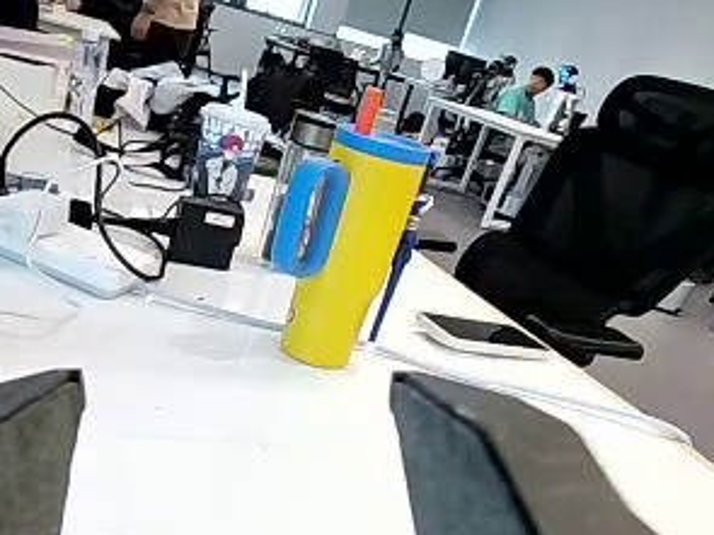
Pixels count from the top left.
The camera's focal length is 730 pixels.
farther from lens, the spot at pixel 73,240 or the spot at pixel 245,153 = The spot at pixel 245,153
the spot at pixel 296,308 camera distance = 26.4 inches
the spot at pixel 156,446 depth value = 18.2 inches
line length the spot at pixel 453,398 to the spot at pixel 296,308 = 23.2 inches
Euclidean distance the spot at pixel 327,243 to the spot at pixel 156,446 = 9.5 inches
closer: the spot at pixel 185,139 or the spot at pixel 327,243 = The spot at pixel 327,243
the spot at pixel 453,398 camera depth = 3.3 inches
